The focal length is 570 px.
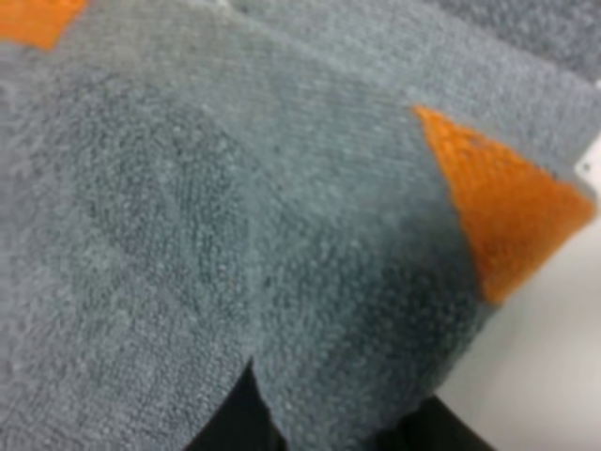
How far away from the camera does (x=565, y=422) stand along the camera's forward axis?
0.630ft

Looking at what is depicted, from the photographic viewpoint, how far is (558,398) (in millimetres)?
189

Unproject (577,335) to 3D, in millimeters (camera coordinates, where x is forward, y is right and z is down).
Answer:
(182, 86, 35)

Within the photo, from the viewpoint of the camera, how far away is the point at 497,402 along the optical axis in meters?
0.19

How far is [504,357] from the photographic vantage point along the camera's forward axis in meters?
0.18

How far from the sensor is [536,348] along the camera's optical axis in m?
0.18

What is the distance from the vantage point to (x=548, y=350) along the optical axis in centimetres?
18.3

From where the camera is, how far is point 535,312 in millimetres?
178

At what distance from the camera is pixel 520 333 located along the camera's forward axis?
18.0 cm

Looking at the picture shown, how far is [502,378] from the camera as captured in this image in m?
0.18
